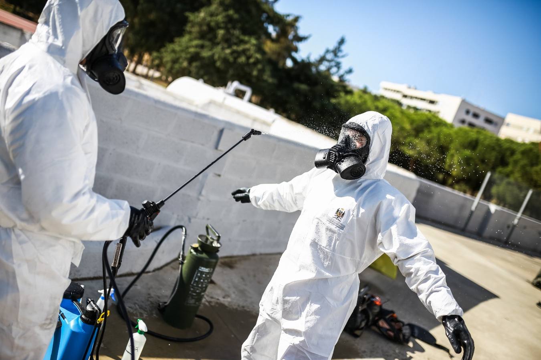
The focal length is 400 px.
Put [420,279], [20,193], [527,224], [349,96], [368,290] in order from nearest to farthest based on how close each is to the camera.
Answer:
[20,193], [420,279], [368,290], [527,224], [349,96]

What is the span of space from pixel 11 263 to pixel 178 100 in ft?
30.2

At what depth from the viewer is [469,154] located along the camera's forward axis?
560 centimetres

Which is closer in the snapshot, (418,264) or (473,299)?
(418,264)

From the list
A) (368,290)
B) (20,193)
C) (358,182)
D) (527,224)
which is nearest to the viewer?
(20,193)

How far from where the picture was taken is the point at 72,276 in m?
3.22

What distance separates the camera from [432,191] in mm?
13352

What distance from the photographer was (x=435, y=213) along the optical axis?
1355 centimetres

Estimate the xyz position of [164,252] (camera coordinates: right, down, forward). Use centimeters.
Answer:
(-105, 72, 398)

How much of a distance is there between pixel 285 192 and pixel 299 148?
91.0 inches

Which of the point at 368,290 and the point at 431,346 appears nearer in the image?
the point at 431,346

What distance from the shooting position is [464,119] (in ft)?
234

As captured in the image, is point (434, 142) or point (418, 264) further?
point (434, 142)

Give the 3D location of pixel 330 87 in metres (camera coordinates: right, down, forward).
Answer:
(3.70, -5.76, 24.81)

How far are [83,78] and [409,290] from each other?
5169 millimetres

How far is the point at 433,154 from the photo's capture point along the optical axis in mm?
4195

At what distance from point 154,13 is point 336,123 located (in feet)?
79.5

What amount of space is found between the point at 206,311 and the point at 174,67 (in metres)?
23.2

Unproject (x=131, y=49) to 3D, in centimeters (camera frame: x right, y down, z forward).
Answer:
(-956, -895, 2755)

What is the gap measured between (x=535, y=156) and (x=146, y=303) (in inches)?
881

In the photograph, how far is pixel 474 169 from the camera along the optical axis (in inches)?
298

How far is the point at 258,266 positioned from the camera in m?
4.89

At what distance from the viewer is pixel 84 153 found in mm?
1569
